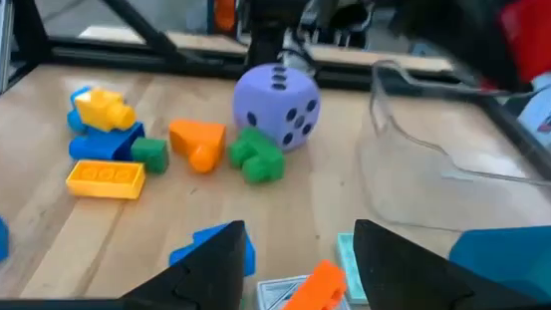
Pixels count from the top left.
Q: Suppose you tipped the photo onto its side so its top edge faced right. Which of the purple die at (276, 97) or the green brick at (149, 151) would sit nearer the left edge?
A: the green brick
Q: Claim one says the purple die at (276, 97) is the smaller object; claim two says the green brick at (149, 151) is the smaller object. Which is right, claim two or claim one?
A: claim two
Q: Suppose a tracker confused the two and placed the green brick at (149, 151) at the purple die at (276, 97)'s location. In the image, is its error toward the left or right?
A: right
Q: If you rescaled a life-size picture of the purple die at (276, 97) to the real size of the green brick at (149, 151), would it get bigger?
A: no
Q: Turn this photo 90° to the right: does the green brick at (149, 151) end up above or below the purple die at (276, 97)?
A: above
